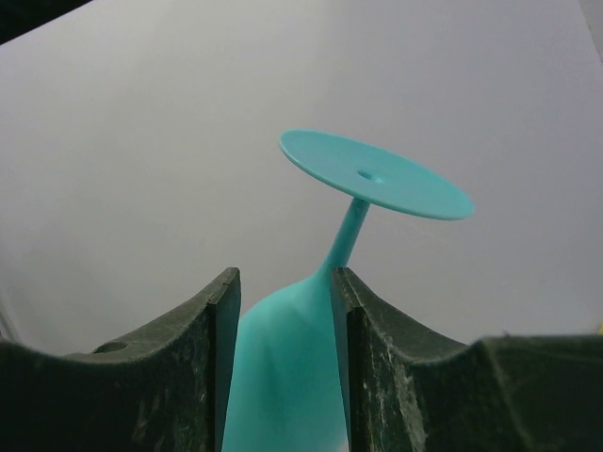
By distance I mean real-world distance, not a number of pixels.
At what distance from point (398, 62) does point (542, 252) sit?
0.365 meters

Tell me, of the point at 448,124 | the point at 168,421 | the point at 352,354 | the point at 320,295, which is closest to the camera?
the point at 168,421

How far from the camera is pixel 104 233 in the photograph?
1.999ft

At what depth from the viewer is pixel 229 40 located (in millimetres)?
562

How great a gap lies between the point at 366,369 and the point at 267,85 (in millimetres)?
555

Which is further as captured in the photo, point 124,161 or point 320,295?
point 124,161

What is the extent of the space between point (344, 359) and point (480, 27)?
595 millimetres

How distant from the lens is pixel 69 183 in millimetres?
604

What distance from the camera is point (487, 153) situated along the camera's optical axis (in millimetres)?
556

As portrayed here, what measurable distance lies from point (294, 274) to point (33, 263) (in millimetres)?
446

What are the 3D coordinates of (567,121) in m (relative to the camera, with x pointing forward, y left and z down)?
(0.542, -0.391, -0.157)

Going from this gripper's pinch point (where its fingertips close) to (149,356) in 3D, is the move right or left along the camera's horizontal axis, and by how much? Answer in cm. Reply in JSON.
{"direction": "left", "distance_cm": 2.0}

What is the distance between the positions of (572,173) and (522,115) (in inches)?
4.59

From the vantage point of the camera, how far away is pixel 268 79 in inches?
22.22

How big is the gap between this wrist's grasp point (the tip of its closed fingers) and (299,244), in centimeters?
44.1

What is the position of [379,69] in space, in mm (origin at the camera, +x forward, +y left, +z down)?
(551, -113, -237)

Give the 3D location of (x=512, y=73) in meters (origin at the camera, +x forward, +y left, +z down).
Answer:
(0.539, -0.307, -0.226)

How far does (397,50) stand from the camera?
54.6 cm

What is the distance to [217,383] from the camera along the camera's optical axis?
0.329 ft

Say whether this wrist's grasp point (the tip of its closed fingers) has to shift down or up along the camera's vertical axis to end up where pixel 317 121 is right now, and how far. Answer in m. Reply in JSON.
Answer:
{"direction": "up", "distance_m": 0.180}

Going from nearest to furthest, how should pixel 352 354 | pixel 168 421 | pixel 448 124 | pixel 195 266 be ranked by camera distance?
pixel 168 421 → pixel 352 354 → pixel 448 124 → pixel 195 266

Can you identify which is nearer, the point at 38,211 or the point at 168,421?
the point at 168,421

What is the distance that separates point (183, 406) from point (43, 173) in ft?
2.231

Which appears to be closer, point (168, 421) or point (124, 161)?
point (168, 421)

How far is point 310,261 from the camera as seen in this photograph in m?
0.593

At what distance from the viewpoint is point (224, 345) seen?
0.112 m

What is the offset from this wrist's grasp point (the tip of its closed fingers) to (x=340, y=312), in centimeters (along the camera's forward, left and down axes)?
(-3.9, -1.8, 0.7)
